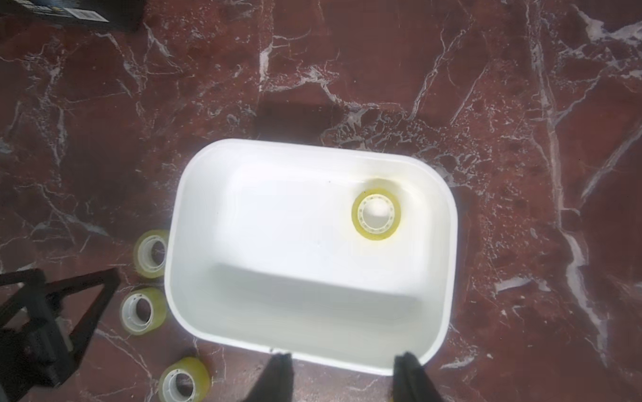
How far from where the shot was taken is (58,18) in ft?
1.28

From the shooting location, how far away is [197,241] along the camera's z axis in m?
0.33

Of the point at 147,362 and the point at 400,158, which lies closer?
the point at 400,158

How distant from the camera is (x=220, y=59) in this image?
1.221 feet

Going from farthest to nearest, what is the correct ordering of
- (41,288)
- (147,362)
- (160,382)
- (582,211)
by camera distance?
(147,362) > (160,382) > (582,211) > (41,288)

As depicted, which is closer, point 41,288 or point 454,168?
point 41,288

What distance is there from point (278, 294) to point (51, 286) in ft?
0.59

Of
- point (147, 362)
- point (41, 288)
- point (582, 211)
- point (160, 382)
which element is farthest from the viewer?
point (147, 362)

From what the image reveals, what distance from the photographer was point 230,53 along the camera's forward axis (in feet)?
1.21

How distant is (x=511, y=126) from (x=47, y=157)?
53.2 centimetres

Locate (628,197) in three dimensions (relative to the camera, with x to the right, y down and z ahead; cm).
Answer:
(29.1, -0.3, 28.3)

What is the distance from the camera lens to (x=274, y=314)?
1.079 feet

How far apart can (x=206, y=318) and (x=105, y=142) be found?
241 millimetres

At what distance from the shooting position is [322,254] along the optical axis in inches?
13.03

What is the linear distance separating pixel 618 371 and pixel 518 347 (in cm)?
8.6

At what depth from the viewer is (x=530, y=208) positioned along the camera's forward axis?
0.981 feet

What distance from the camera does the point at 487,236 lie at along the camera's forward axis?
1.001 feet

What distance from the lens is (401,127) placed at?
1.074ft

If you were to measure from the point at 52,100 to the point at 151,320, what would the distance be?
0.936ft

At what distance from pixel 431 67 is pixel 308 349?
28.1cm

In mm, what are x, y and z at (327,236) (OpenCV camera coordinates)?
(8, 33, 331)

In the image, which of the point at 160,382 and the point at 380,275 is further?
the point at 160,382

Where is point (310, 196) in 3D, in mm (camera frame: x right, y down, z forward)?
(-10, -5, 337)
